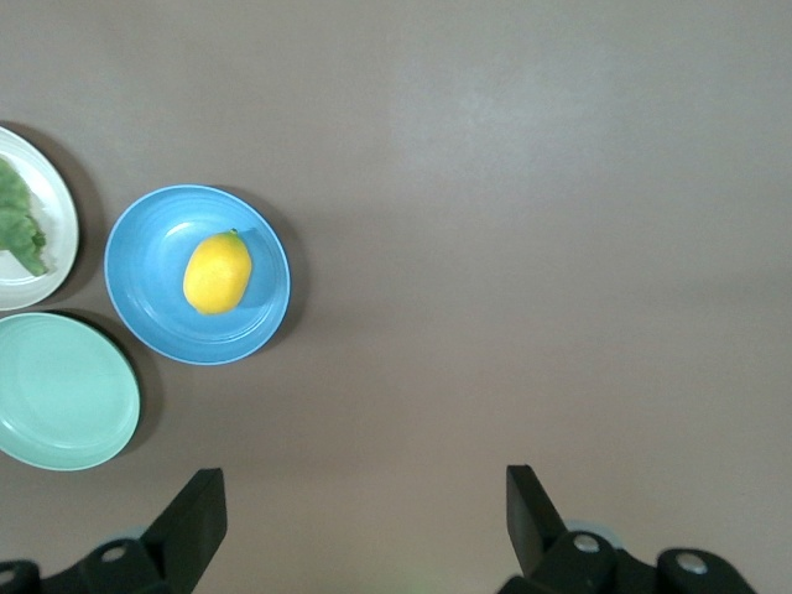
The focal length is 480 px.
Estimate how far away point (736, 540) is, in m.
0.623
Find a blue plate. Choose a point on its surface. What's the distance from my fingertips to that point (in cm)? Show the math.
Where the fingertips would meet: pixel (367, 473), depth ≈ 16.4 cm
Blue plate: pixel (155, 238), depth ≈ 51.9 cm
Forward = object depth - fingertip depth = 51.9 - 16.4 = 35.5 cm
Right of the fingertips ≈ -25.5 cm
Down from the fingertips ≈ -12.6 cm
Straight-line distance = √(forward² + right² + down²) = √(35.5² + (-25.5)² + (-12.6)²) = 45.5 cm
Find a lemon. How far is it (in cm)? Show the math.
Position in the image: (220, 265)
Opposite edges: (204, 313), (232, 229)
Size in the image = √((232 - 204)² + (313 - 229)²) = 89 px
Physical size ≈ 8.8 cm
Distance from the camera = focal length × physical size / size in the image = 480 × 8.8 / 89 = 47.5 cm
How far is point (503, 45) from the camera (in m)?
0.476
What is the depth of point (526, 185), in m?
0.510
